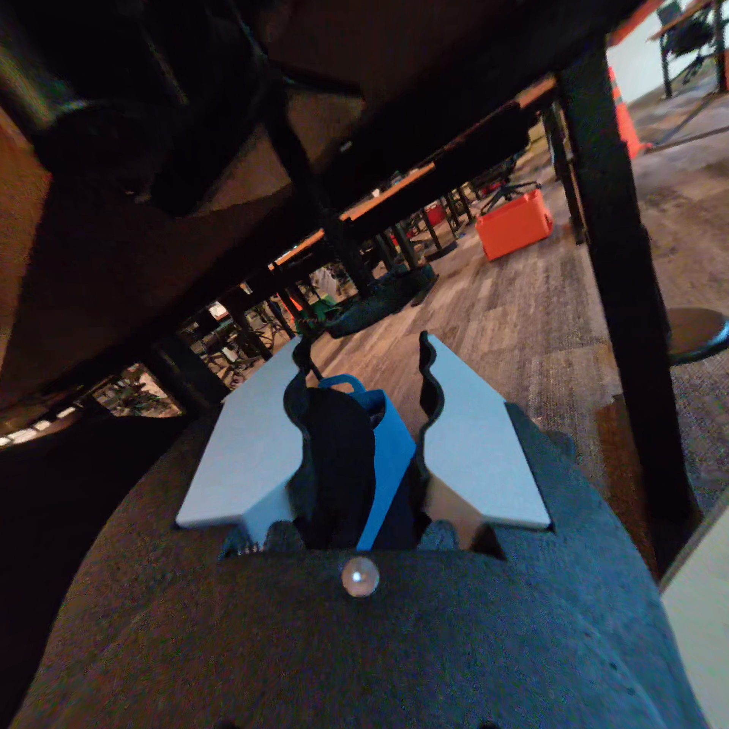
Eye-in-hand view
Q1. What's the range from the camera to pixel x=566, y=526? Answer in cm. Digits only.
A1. 6

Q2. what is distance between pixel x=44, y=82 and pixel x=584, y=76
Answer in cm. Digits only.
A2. 40

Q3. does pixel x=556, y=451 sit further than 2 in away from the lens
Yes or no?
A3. yes

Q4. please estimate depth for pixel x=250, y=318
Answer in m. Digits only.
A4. 4.38

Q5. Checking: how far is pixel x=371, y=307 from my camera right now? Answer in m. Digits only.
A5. 0.12

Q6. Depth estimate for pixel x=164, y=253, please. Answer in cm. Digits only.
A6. 27

